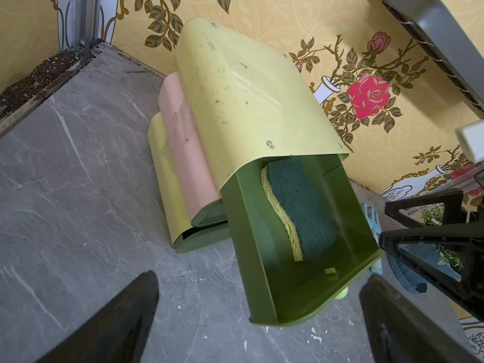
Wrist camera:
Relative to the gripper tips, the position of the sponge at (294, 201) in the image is higher.
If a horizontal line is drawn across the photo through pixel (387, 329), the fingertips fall above it.
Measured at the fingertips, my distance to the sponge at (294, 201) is 0.17 meters.
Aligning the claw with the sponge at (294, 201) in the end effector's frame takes 0.05 meters right and 0.07 meters down.
